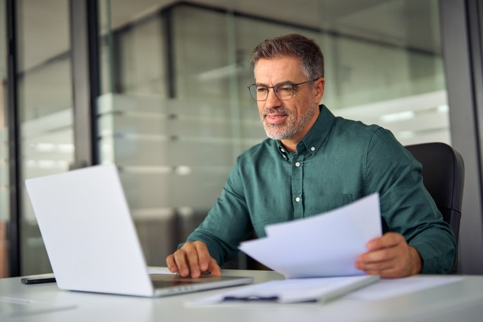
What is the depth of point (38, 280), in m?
1.485
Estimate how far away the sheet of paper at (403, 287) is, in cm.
102.9
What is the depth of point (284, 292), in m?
0.963
